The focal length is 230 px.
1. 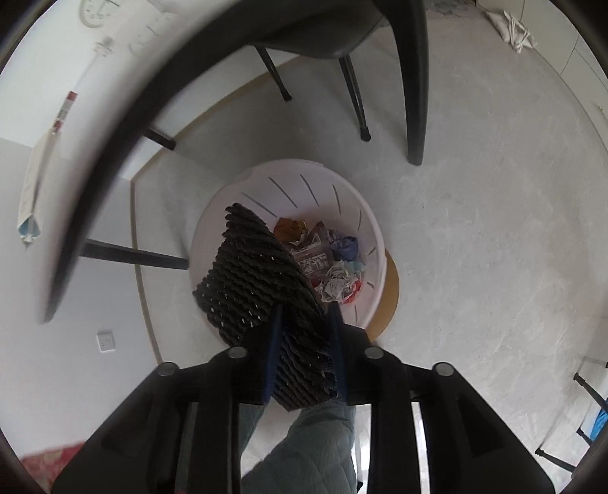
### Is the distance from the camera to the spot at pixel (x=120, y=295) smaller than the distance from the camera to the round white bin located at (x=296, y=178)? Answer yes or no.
no

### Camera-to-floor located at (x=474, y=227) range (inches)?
Maybe 24.7 inches.

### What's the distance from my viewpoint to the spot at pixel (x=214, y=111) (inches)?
It's 40.5 inches away.

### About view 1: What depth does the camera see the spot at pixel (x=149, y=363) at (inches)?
The depth is 39.2 inches.

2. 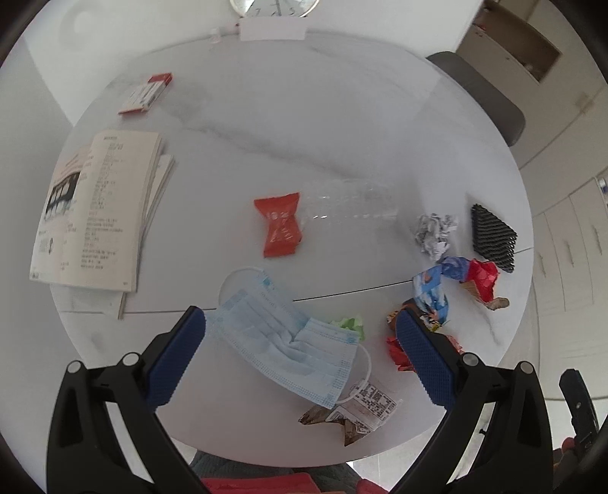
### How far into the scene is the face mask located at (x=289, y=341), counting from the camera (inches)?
Its depth is about 9.8 inches.

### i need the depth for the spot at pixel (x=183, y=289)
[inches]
Its depth is about 10.0 inches.

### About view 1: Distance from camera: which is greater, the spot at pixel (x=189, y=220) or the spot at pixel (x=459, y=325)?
The farther one is the spot at pixel (x=189, y=220).

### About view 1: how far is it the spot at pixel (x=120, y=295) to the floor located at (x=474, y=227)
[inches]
68.8 inches

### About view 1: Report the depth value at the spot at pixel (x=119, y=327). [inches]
About 39.8 inches from the camera.

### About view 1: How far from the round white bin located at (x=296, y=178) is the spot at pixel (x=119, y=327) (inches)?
It comes to 55.3 inches.

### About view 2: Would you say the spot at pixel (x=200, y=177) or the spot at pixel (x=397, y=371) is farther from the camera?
The farther one is the spot at pixel (x=200, y=177).

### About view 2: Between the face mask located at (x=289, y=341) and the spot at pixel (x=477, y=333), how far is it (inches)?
My estimate is 11.7 inches.

